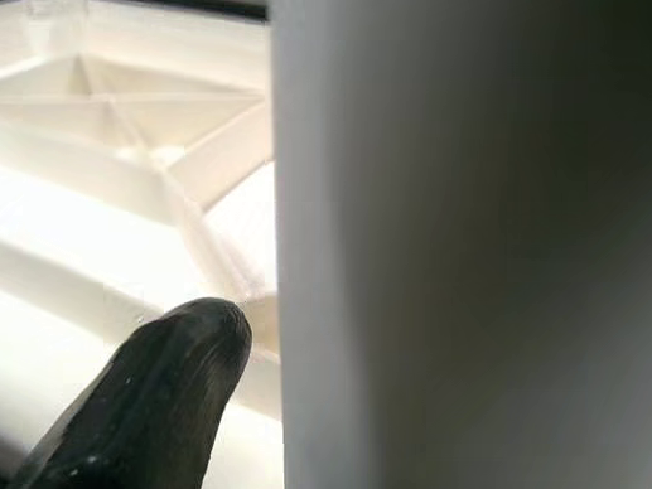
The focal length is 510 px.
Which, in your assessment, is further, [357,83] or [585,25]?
[357,83]

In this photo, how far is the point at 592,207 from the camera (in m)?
0.060

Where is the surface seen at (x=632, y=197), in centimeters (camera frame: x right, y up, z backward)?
(3.7, 0.6, -6.0)

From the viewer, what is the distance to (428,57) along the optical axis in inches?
2.74

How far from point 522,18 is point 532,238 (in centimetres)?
2.6

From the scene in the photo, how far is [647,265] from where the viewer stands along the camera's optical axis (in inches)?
2.47

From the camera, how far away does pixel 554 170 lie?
6.0 cm

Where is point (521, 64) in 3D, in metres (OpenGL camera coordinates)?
(0.023, 0.021, -0.060)

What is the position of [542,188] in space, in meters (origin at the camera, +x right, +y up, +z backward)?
(0.026, 0.007, -0.061)

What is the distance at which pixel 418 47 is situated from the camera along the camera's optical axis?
7.1 centimetres

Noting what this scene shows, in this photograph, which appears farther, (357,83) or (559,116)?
(357,83)

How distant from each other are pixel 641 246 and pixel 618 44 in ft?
0.079

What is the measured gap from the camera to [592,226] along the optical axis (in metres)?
0.061

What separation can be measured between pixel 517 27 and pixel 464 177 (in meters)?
0.019

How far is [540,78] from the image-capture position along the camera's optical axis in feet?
0.194

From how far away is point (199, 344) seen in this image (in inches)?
2.69

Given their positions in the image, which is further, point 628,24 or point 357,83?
point 357,83

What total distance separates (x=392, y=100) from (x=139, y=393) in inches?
2.07

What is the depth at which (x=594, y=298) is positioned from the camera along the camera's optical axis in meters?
0.062
